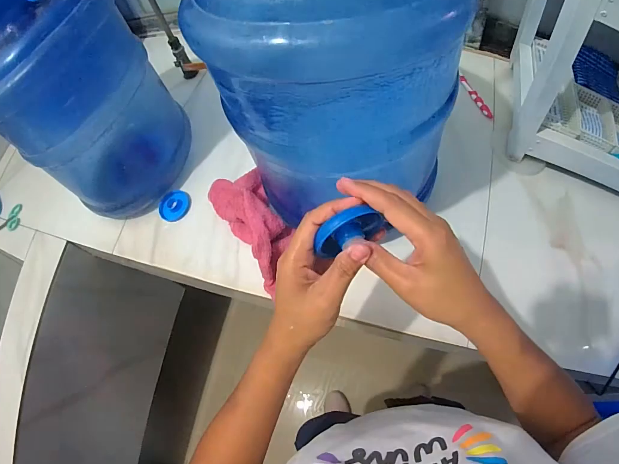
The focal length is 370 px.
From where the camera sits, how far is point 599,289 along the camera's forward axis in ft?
1.48

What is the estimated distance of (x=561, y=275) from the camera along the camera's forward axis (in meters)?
0.45

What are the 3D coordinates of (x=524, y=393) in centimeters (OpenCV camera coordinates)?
(19.0, 13.9, 26.2)

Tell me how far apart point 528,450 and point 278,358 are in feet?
0.72

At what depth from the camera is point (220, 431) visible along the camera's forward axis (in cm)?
30.8

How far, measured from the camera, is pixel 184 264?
1.817 ft

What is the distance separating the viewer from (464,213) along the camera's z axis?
526mm

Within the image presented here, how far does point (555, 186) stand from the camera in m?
0.52

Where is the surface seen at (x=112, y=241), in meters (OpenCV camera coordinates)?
(-0.362, 0.009, 0.608)

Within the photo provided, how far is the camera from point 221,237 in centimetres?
56.0

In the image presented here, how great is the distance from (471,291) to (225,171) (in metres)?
0.46

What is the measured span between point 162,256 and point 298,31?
46.0 cm

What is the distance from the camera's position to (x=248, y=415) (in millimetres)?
303

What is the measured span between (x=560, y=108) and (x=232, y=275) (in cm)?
59.4

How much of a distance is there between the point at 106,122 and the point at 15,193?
0.55 metres

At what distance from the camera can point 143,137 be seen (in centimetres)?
57.6

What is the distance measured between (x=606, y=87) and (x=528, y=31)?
0.18 m

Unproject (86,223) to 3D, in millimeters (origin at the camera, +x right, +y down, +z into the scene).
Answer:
(-439, -29, 631)
